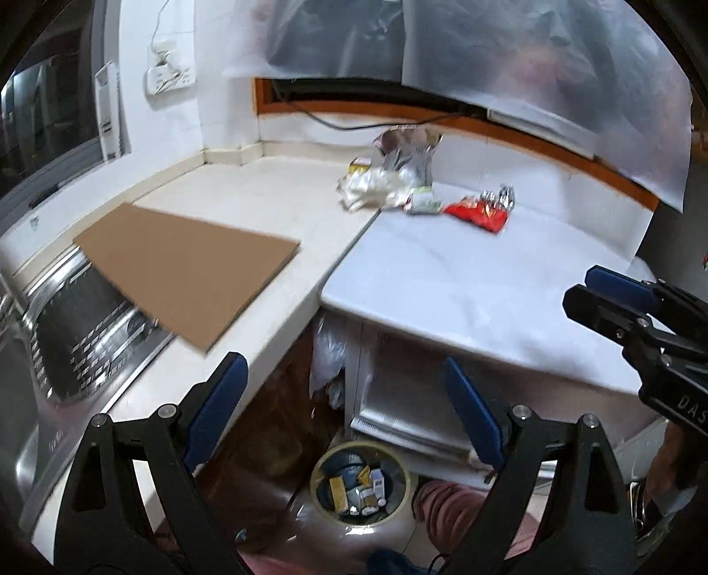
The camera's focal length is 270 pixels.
Q: What's the depth to pixel (185, 161)? (Unit: inches) Answer in JSON.
A: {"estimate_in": 24.4}
Q: how far is it pixel (408, 64) to pixel (348, 151)
(Unit: inches) Answer in JSON.
A: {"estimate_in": 10.7}
Q: Could you estimate how far pixel (205, 129) is from the camera? (Unit: inches) Answer in JSON.
A: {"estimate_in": 24.6}
